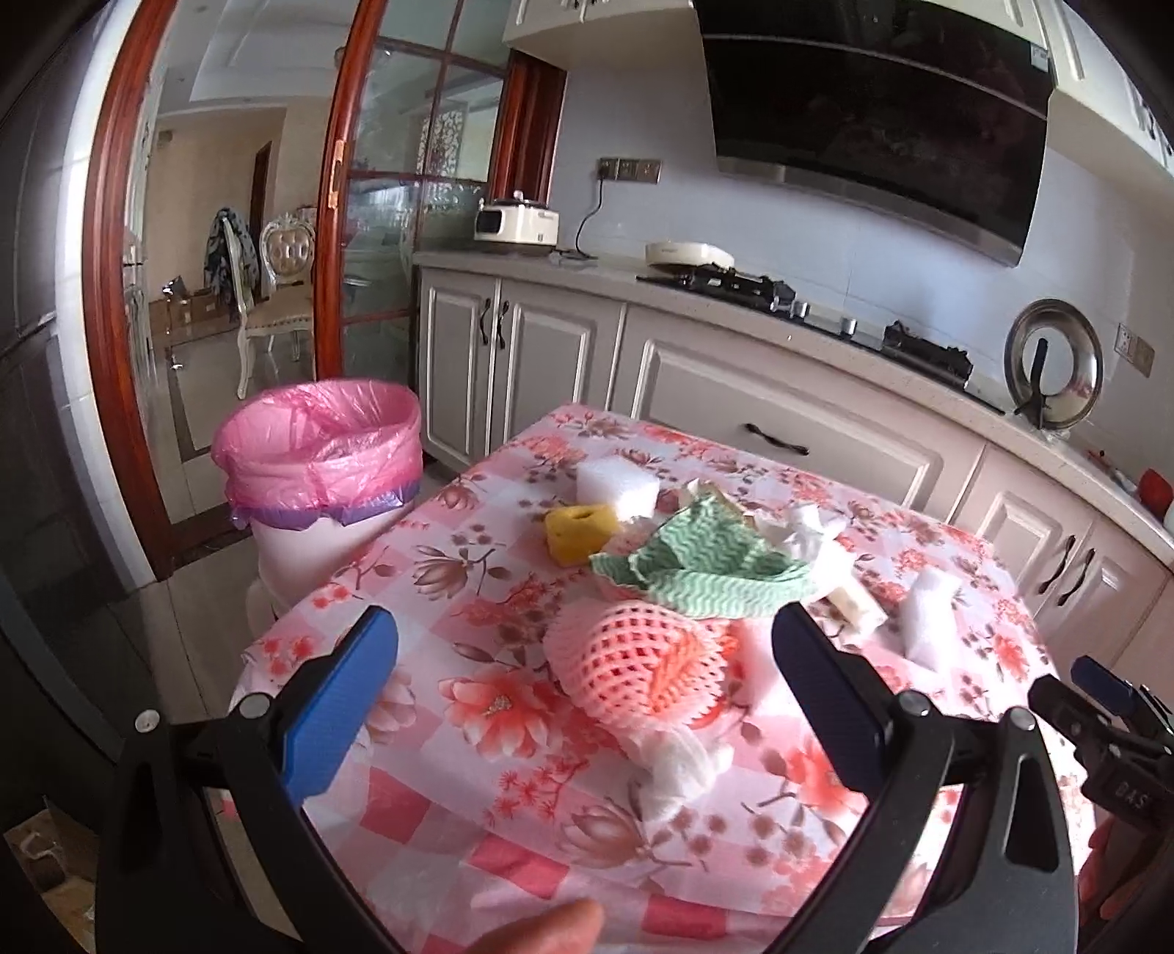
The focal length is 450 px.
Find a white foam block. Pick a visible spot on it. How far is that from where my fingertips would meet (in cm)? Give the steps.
Where the fingertips would meet: pixel (585, 601), depth ~ 13.1 cm
White foam block: pixel (613, 481), depth ~ 43.6 cm
Forward = object depth - fingertip depth = 43.6 - 13.1 = 30.5 cm
Right of the fingertips ~ 2.7 cm
Down from the fingertips ~ -3.6 cm
Distance = sqrt(forward**2 + right**2 + down**2) = sqrt(30.5**2 + 2.7**2 + (-3.6)**2) = 30.8 cm
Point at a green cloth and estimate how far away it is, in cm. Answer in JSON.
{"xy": [719, 551], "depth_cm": 30.3}
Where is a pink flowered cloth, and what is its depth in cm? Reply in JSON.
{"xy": [478, 803], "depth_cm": 20.7}
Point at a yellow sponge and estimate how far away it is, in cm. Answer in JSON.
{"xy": [577, 531], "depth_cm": 39.7}
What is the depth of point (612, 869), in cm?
18.0
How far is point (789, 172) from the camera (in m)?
0.921
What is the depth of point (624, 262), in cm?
139.7
